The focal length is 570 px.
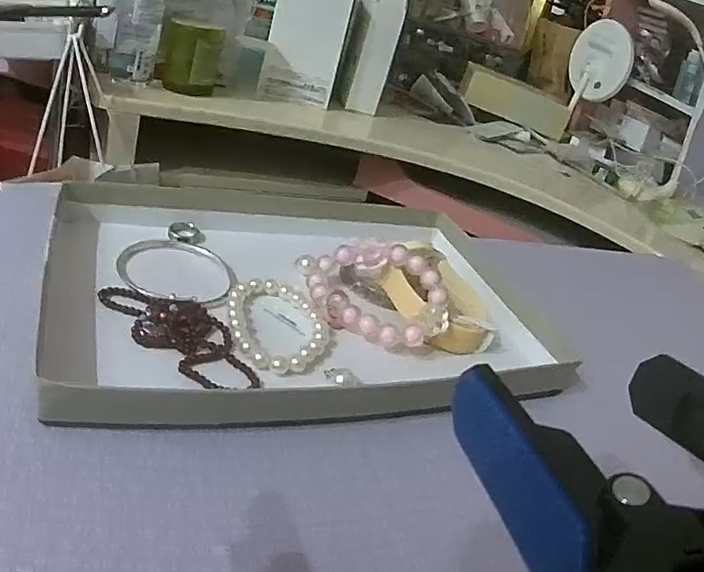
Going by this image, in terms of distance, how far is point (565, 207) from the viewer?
75.8cm

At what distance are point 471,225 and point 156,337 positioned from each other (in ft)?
1.972

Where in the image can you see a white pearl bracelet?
(283, 327)

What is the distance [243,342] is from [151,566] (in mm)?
139

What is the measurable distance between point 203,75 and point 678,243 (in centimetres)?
74.2

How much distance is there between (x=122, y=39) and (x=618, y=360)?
646mm

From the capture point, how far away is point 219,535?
0.195 metres

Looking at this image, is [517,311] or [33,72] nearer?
[517,311]

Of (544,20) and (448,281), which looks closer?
(448,281)

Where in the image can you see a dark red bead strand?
(176,332)

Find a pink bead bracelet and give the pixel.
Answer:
(373, 291)

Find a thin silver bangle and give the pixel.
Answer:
[176, 269]

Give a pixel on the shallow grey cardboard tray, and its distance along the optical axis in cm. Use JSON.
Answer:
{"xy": [300, 407], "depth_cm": 24.8}

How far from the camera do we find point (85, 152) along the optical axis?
628 mm

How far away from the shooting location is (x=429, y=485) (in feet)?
0.822

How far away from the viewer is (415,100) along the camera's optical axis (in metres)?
0.953

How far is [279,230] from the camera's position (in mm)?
408

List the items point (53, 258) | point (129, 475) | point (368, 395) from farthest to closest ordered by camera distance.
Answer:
point (53, 258)
point (368, 395)
point (129, 475)

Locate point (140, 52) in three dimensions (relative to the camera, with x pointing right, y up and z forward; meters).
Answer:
(-0.257, 0.291, 0.623)

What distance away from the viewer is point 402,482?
0.812 feet

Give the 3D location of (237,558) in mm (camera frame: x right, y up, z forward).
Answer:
(-37, -102, 190)

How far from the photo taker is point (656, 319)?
483mm
